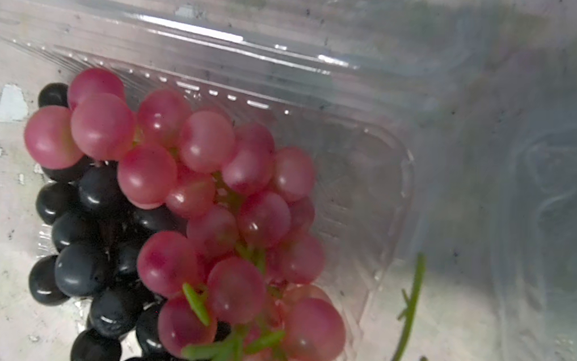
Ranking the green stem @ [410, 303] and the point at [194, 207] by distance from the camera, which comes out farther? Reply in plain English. Given the green stem @ [410, 303] and the point at [194, 207], the farther one from the lens is the green stem @ [410, 303].
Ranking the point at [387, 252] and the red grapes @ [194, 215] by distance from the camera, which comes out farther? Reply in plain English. Given the point at [387, 252] and the red grapes @ [194, 215], the farther one from the lens is the point at [387, 252].
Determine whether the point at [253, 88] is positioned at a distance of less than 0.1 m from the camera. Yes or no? no
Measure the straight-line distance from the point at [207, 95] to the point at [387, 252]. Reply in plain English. The segment joining the point at [207, 95] and the point at [387, 252] has a length of 0.096 m.
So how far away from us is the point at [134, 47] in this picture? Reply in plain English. The distance between the camera and the point at [134, 47] comes out to 0.166 m.
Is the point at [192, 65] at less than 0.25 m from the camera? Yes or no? yes
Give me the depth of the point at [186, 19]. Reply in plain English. The camera sees the point at [186, 19] at a depth of 0.163 m.
